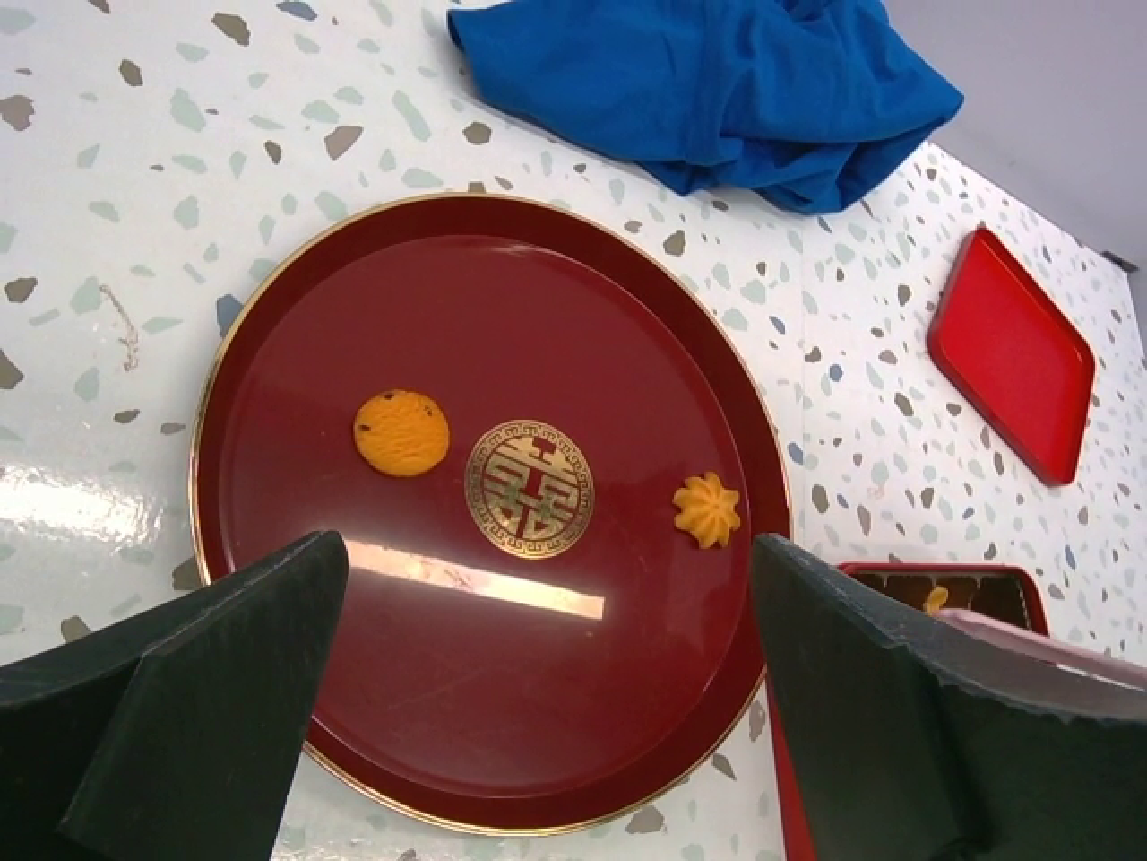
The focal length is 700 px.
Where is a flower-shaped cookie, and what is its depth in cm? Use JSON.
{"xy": [710, 519], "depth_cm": 38.5}
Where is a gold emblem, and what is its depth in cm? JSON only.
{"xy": [527, 474], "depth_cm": 35.0}
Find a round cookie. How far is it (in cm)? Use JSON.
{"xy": [400, 426], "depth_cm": 31.7}
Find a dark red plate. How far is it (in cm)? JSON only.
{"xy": [543, 655], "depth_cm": 32.8}
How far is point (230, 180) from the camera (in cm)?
32.4
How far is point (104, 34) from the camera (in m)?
0.315
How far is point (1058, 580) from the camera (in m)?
0.554
